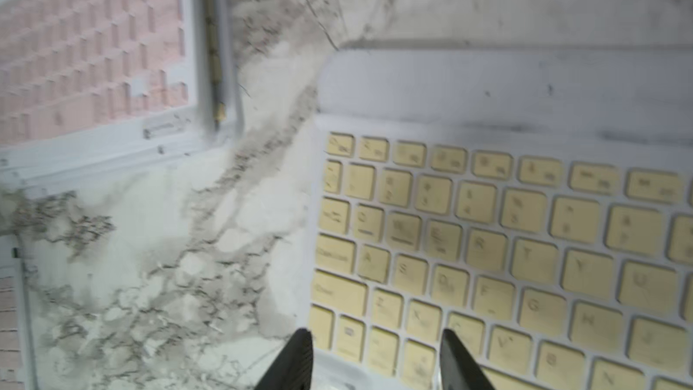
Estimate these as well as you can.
Prompt: What vertical jog, in the gripper's own frame, puts the fingertips in line with the pink keypad @ (88, 32)? [m]
Response: up 0.086 metres

Prompt: How much more forward travel do the fingers need to be level with the pink keypad @ (88, 32)? [m]
Response: 0.128 metres

Prompt: Left of the end effector or right of it, where's the pink keypad @ (88, 32)?
Response: left

